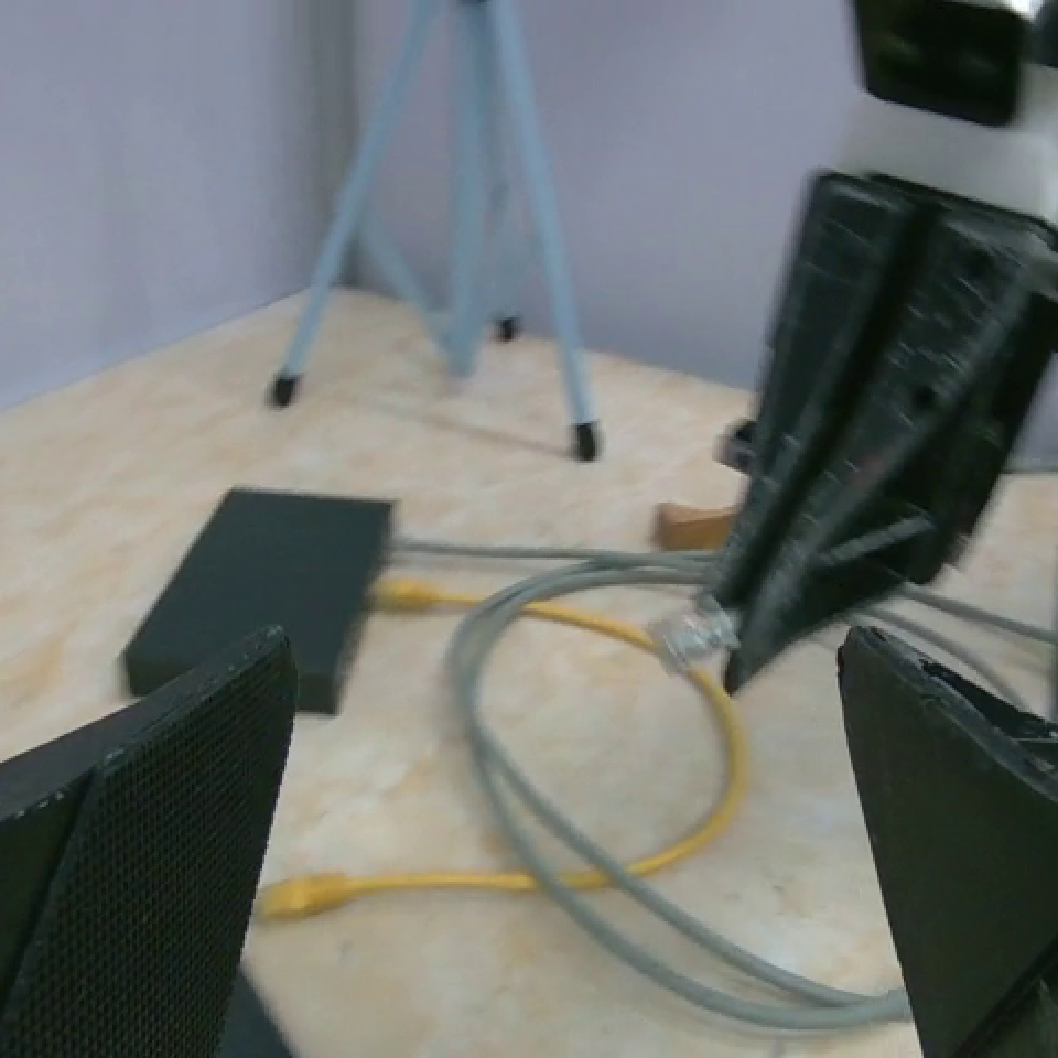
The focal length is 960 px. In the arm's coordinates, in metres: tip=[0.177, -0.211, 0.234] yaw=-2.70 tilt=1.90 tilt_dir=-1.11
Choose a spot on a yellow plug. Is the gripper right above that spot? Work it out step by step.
Yellow plug: at (296, 898)
Going straight down, the gripper lands: below the image
Gap right in the image ≈ -0.092 m
Gap up in the image ≈ 0.113 m
Image right, in the arm's axes = (cos(yaw), sin(yaw)) = (cos(-2.70), sin(-2.70)) = (-0.904, -0.427)
Image up, in the arm's axes = (-sin(yaw), cos(yaw)) = (0.427, -0.904)
Move = gap right * image right + gap up * image up = -0.092 * (-0.904, -0.427) + 0.113 * (0.427, -0.904) = (0.131, -0.063) m
Goal = tip + move = (0.177, -0.211) + (0.131, -0.063) = (0.308, -0.274) m
Length of the move = sqrt(0.131^2 + (-0.063)^2) = 0.145 m
Lined up (within 0.02 m)? 0.145 >= 0.02, so no
